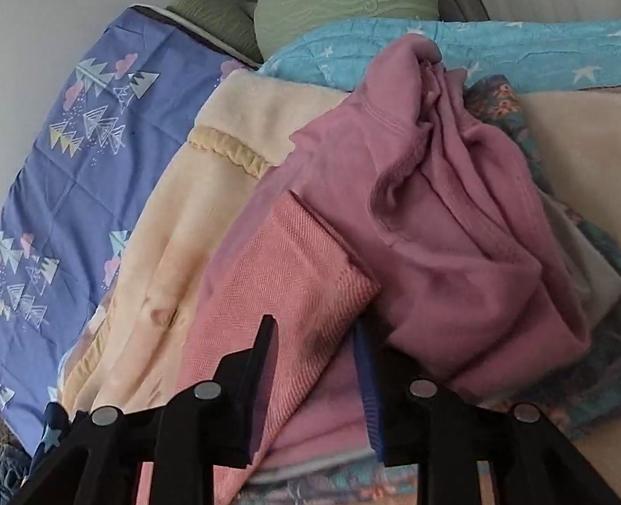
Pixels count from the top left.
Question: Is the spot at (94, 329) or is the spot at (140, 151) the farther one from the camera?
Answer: the spot at (140, 151)

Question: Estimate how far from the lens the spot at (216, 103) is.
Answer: 16.1 inches

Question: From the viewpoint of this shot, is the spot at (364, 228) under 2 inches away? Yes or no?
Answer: no

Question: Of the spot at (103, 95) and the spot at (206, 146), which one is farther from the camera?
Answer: the spot at (103, 95)

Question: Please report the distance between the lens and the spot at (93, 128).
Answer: 29.3 inches

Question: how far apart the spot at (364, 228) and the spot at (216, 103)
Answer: 14.8 inches

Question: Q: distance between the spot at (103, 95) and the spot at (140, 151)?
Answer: 8.6 inches

